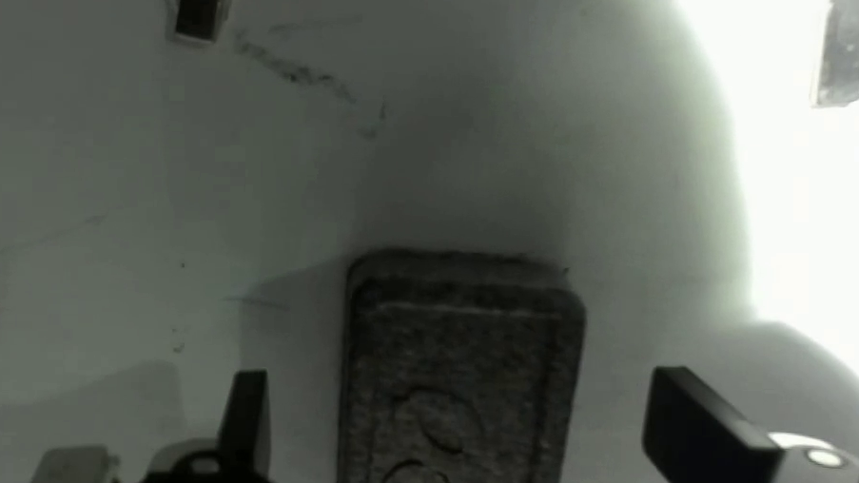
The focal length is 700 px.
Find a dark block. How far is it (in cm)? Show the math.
Position in the image: (470, 379)
Endpoints: (340, 396), (571, 409)
Apparent size = sqrt((571 - 340)^2 + (409 - 396)^2) = 231 px
Physical size ≈ 5.2 cm
Depth = focal length * physical size / apparent size = 700 * 5.2 / 231 = 15.8 cm
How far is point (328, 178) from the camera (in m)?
0.169
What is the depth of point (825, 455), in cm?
11.7
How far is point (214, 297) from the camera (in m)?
0.179
